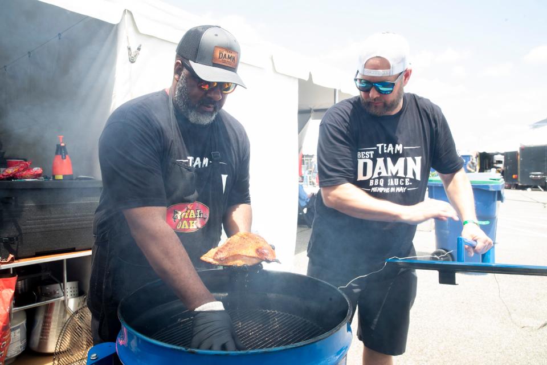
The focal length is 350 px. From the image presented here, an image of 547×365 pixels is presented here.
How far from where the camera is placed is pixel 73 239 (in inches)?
117

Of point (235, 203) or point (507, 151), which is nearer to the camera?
point (235, 203)

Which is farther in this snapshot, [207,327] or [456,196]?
[456,196]

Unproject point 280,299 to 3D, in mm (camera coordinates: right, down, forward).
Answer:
(31, 560, 1673)

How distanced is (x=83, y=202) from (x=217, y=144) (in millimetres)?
1807

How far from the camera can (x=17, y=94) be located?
136 inches

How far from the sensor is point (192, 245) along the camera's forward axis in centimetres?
169

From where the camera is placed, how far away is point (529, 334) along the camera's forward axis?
3430mm

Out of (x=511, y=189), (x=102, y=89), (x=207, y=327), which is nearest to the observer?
(x=207, y=327)

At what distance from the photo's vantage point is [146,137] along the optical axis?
1.47 metres

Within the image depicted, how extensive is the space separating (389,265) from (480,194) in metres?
3.77

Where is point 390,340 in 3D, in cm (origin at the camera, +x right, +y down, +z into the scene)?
(70, 94, 208)

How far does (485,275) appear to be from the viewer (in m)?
5.07

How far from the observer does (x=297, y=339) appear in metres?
1.41

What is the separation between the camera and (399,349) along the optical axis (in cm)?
208

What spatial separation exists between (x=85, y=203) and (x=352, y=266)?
225cm

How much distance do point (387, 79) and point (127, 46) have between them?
93.0 inches

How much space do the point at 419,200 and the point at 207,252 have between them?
4.38 ft

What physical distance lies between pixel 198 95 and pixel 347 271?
1.36 meters

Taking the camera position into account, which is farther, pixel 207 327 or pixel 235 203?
pixel 235 203

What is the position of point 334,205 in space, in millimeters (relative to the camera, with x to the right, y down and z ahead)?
(354, 131, 2029)

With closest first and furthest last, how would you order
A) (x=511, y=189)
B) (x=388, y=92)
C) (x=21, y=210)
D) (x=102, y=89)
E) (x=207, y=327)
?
1. (x=207, y=327)
2. (x=388, y=92)
3. (x=21, y=210)
4. (x=102, y=89)
5. (x=511, y=189)

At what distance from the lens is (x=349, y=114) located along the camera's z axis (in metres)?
2.09
